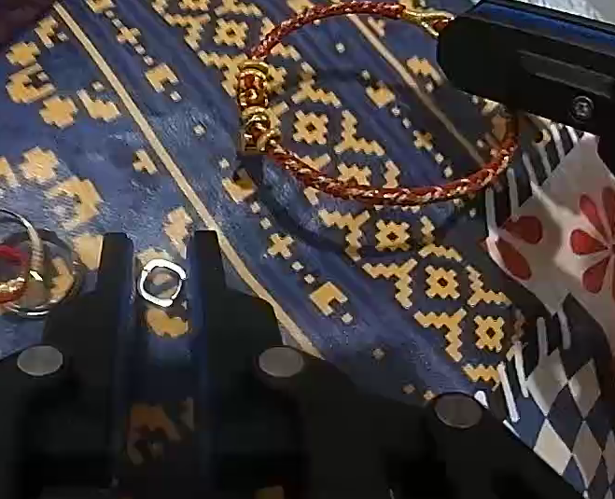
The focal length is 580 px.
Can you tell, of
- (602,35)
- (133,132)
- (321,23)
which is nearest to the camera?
(602,35)

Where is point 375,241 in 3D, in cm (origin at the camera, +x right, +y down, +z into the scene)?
(1.8, -0.2, 14.8)

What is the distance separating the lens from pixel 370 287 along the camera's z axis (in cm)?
14.0

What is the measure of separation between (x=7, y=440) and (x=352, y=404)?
0.151 ft

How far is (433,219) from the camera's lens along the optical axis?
154mm

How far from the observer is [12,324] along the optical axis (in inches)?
4.55

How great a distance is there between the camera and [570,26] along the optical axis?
117mm

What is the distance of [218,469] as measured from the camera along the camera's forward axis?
77mm

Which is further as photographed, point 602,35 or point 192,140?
point 192,140

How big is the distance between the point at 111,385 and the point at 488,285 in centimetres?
10.2

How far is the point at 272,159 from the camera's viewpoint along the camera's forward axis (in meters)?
0.144

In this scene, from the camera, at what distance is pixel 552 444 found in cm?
13.6

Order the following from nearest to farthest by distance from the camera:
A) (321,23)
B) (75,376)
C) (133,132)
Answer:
(75,376)
(133,132)
(321,23)

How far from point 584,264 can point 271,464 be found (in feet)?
0.418

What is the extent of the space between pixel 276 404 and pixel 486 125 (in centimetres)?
11.7

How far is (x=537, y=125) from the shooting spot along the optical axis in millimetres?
173

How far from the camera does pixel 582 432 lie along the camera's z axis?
0.142 m

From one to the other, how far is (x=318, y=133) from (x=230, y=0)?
51 millimetres

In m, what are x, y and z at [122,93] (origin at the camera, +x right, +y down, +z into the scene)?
(-0.048, -0.040, 0.140)

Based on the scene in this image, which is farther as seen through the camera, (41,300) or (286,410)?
(41,300)

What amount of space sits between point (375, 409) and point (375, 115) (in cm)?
9.5

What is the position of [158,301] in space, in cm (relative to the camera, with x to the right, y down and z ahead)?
(-3.3, 1.2, 12.7)

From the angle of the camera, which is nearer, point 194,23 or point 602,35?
point 602,35
